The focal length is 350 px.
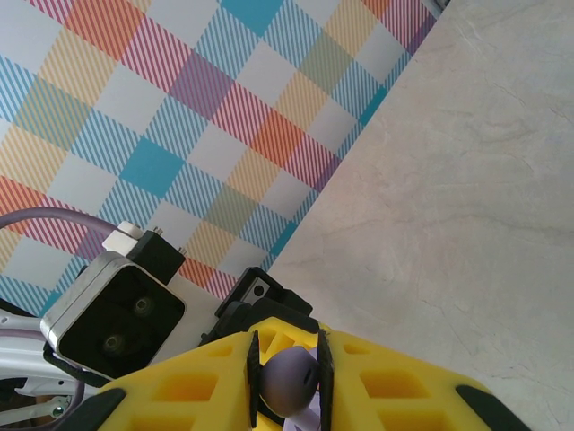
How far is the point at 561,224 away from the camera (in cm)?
34.0

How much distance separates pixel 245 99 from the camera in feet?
2.163

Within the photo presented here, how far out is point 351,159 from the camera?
68.1 cm

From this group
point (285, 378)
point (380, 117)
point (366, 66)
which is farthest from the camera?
point (366, 66)

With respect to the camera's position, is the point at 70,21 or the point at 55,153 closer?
the point at 70,21

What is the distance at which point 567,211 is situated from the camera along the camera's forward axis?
0.341 metres

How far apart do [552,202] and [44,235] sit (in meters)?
0.754

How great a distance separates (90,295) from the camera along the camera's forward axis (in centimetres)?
13.4

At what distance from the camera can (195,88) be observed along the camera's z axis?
0.624 meters

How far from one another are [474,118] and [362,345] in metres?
0.502

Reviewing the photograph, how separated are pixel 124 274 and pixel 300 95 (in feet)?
2.031

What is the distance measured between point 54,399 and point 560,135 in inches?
25.05

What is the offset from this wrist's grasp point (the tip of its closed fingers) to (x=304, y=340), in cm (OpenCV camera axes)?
(0.7, 1.3, 4.5)

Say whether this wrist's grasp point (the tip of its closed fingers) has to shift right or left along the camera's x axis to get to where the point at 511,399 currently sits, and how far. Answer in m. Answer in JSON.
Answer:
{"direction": "right", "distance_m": 0.200}

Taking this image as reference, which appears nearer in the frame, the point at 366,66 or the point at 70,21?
the point at 70,21

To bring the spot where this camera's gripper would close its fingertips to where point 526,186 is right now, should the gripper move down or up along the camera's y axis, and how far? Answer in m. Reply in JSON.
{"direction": "up", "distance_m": 0.069}

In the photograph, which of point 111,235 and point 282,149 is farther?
point 282,149

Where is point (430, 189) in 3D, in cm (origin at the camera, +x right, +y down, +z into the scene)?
(20.6, -3.9, 49.2)

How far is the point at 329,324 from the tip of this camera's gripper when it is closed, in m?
0.457

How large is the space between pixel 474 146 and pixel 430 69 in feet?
0.727

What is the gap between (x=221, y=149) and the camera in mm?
677

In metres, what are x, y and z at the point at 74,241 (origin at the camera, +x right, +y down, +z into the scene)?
(-0.385, 0.045, 0.648)

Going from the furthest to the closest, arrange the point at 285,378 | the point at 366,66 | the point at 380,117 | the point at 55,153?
the point at 366,66
the point at 380,117
the point at 55,153
the point at 285,378

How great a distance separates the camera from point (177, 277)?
6.90 inches

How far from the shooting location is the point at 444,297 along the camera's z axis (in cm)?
40.2

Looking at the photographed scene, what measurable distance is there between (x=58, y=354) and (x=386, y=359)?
118mm

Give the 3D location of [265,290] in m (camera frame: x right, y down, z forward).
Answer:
(-0.009, 0.041, 0.195)
